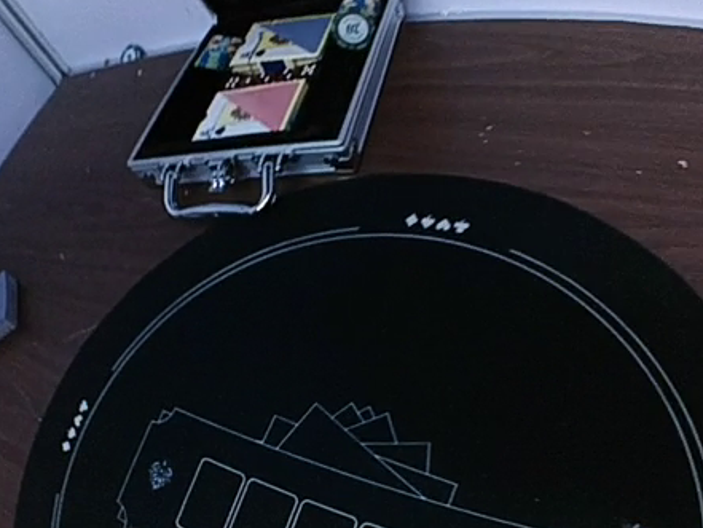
<question>Who is nearer to the camera, the spot at (x=496, y=233) or the spot at (x=209, y=228)?</question>
<answer>spot at (x=496, y=233)</answer>
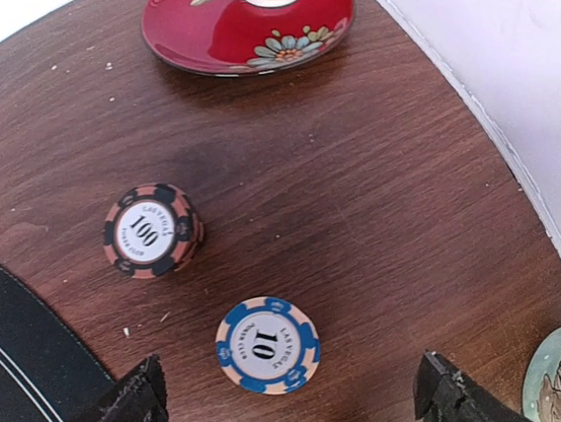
<question>Who is nearer to the camera, the spot at (x=217, y=71) or the spot at (x=303, y=362)?</question>
<answer>spot at (x=303, y=362)</answer>
